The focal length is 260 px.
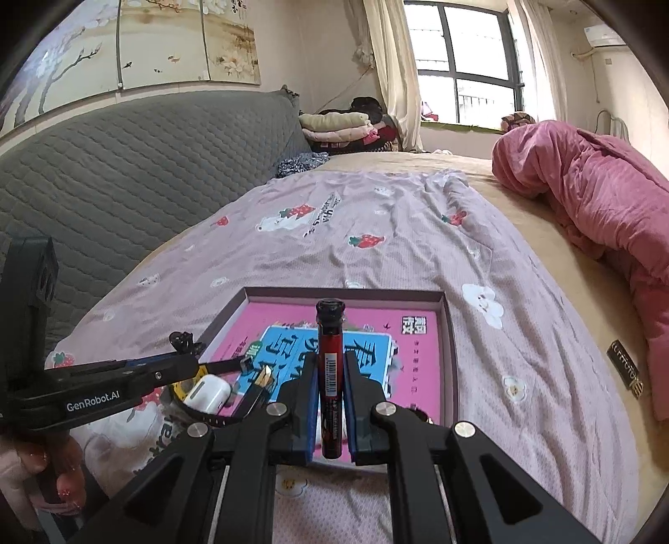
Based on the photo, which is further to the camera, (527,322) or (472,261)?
(472,261)

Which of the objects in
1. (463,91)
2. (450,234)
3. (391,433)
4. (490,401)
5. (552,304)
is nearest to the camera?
(391,433)

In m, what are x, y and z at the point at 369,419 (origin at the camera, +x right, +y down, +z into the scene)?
(0.012, 0.040, 0.074)

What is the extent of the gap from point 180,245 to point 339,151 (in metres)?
1.474

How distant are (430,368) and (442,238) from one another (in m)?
0.336

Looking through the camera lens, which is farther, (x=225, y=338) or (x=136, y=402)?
(x=225, y=338)

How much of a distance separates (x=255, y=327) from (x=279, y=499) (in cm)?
23.7

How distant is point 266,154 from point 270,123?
244mm

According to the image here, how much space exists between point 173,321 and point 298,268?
0.817ft

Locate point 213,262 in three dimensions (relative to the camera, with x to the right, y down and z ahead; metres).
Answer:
(-0.264, -0.068, 0.530)

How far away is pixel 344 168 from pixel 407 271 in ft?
3.359

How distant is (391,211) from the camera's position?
604 millimetres

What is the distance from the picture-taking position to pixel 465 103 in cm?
229.9

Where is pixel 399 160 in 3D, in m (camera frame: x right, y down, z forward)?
(0.388, -0.760, 1.292)

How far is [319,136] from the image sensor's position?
1644mm

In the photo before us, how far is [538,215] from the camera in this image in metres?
0.570

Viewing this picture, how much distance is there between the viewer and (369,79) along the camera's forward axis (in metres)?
1.975

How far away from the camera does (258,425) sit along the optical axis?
68 mm

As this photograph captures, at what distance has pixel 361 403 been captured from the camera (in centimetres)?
8.1

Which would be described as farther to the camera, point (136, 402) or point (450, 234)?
point (450, 234)

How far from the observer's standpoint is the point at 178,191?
29.45 inches

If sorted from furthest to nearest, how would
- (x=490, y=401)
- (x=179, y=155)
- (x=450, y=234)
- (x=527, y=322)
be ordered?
1. (x=179, y=155)
2. (x=450, y=234)
3. (x=527, y=322)
4. (x=490, y=401)

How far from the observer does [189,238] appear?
26.36 inches
